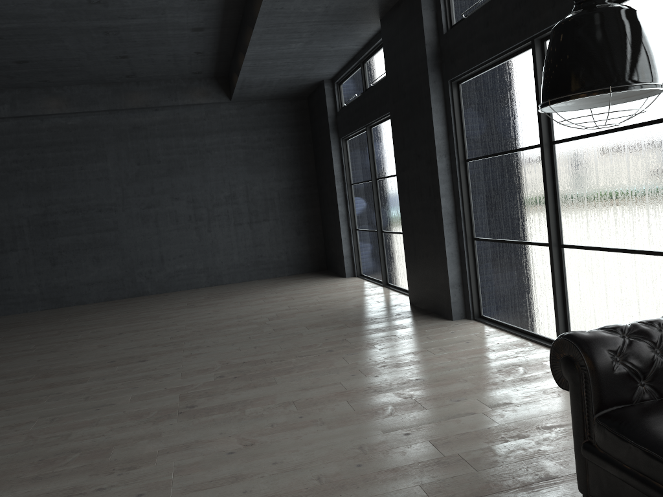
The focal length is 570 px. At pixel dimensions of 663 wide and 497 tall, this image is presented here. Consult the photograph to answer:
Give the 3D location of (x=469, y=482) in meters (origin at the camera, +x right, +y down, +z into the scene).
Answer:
(0.71, 1.23, 2.95)

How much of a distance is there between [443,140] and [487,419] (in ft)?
11.7

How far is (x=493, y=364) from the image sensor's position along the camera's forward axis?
15.8ft

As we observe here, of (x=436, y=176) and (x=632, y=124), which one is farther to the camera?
(x=436, y=176)

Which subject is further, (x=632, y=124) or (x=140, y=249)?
(x=140, y=249)

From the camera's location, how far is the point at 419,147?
685cm

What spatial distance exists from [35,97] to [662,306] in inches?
442

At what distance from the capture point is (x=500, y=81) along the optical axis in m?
5.47

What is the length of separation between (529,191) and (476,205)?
3.45 ft

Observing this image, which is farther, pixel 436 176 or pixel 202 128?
pixel 202 128

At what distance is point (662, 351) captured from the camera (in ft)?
8.45

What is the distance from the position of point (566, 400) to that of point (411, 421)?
106 cm

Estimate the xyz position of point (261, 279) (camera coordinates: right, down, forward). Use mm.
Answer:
(-1522, 792, 12437)

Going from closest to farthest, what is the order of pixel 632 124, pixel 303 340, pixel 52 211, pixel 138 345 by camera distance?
pixel 632 124
pixel 303 340
pixel 138 345
pixel 52 211

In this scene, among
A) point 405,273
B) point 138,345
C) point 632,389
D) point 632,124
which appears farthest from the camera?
point 405,273

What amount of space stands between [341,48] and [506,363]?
5781 mm

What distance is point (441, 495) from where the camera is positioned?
2.85 meters

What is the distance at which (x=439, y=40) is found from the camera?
6.37 metres

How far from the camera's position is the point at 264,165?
40.5ft

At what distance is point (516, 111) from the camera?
5.26 metres

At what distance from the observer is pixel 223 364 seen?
19.1 ft

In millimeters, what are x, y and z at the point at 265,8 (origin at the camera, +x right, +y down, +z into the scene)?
(-768, -2716, 6644)

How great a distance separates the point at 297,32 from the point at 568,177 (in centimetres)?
452
